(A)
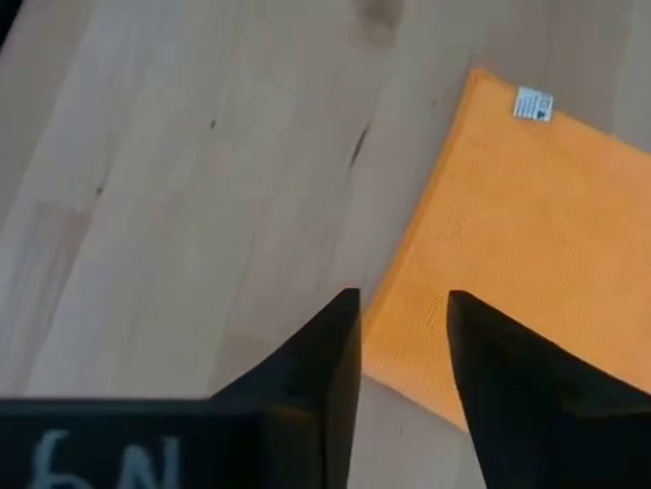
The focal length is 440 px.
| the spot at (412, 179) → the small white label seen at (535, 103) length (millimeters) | 86 |
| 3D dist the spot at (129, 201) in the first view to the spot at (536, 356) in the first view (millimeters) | 237 |
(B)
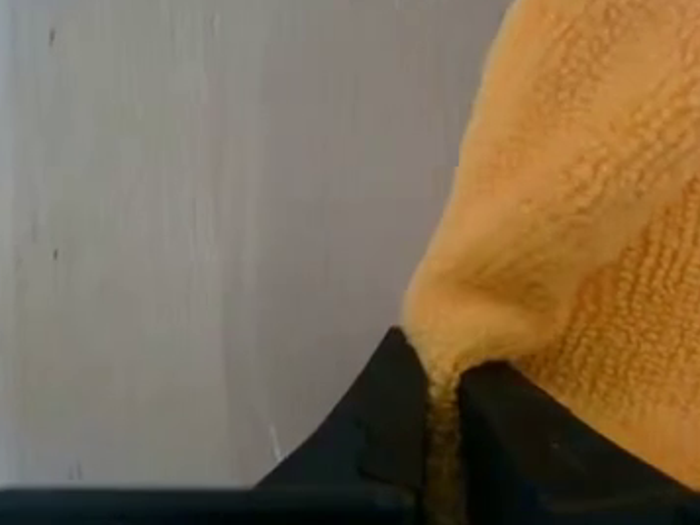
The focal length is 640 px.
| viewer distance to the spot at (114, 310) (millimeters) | 119 |
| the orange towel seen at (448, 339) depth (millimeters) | 91 |
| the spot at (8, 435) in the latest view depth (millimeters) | 122 |
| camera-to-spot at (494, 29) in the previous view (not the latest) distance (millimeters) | 260 |
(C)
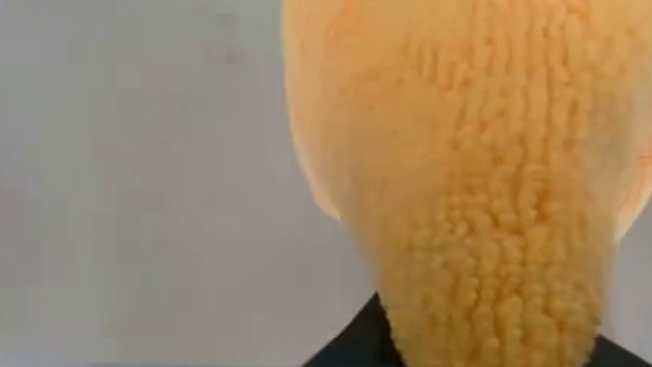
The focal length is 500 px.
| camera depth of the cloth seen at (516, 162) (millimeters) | 62 |
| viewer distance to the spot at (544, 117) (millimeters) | 62 |
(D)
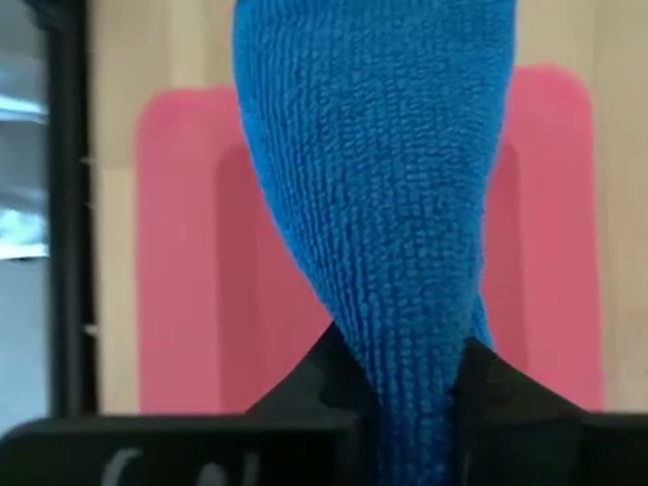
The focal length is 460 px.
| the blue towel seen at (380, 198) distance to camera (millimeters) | 81 |
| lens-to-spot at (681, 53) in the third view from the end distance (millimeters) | 103 |
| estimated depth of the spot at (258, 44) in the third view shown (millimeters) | 191 |
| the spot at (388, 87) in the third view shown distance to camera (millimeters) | 69 |
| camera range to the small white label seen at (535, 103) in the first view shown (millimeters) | 248 |
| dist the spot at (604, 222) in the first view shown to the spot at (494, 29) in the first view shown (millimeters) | 132 |
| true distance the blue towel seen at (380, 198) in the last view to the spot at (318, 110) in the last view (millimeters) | 21 |
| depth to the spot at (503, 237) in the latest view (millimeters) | 238 |
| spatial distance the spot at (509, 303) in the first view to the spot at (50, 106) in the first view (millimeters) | 283 |
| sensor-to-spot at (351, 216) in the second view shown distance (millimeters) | 109 |
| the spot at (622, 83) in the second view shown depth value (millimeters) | 105 |
